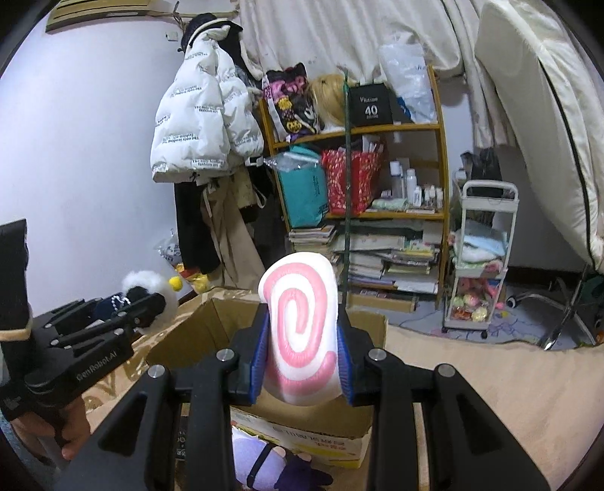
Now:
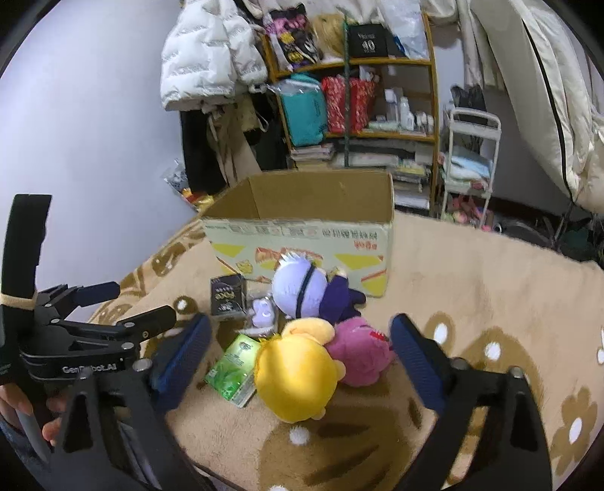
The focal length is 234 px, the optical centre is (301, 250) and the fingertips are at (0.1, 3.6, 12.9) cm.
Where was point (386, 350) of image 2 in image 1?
out of view
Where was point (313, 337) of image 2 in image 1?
out of view
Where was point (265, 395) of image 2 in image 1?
out of view
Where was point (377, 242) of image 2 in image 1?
[346, 447]
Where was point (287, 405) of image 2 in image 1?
out of view
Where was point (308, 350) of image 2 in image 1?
out of view
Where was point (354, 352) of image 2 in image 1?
out of view
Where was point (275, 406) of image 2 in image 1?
out of view
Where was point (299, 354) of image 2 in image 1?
out of view
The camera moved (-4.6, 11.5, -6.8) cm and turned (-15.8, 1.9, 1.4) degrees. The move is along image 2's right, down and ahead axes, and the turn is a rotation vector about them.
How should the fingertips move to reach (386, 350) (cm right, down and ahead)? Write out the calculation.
In image 1: out of view, so can't triangulate
Depth by eye ≈ 19.8 cm
Right of the camera ≈ 8.2 cm
Down from the camera ≈ 9.5 cm
From the fingertips = (right, down, depth) - fingertips = (8.2, 9.5, 19.8) - (0.1, 3.6, 12.9) = (8.1, 5.9, 6.9) cm
If I closed now, would that point be between the fingertips? no
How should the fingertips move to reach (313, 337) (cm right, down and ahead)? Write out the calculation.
In image 1: out of view, so can't triangulate
Depth by eye ≈ 18.7 cm
Right of the camera ≈ 1.0 cm
Down from the camera ≈ 7.3 cm
From the fingertips = (right, down, depth) - fingertips = (1.0, 7.3, 18.7) - (0.1, 3.6, 12.9) = (0.9, 3.7, 5.8) cm
If I closed now, would that point be between the fingertips? no
